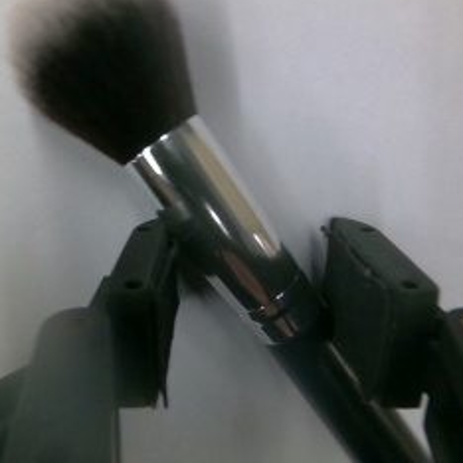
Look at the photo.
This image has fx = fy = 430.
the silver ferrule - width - 0.015 m.
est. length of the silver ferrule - 0.044 m.
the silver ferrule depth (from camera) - 0.075 m.
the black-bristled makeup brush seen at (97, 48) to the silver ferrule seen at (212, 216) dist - 0.043 m.
